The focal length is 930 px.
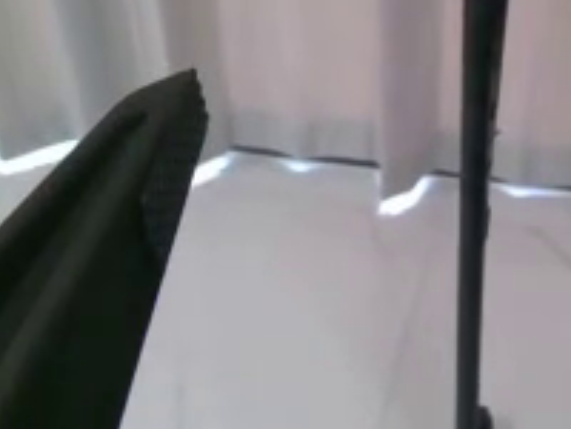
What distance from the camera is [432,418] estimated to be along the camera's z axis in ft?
4.359

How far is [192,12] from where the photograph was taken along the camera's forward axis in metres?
1.660

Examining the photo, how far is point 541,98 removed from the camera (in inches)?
63.18

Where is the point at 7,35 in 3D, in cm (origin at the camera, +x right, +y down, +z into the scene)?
(-48.4, -32.4, 177.2)

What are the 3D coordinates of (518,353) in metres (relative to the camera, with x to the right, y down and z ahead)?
(0.359, 0.214, 1.410)

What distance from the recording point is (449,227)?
165.1 cm

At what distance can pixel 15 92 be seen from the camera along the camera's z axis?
6.055 feet

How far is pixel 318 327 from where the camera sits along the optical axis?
1497 mm

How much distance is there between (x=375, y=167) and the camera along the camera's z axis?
5.880 ft

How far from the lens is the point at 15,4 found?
5.650 feet

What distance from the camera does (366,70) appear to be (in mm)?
1641
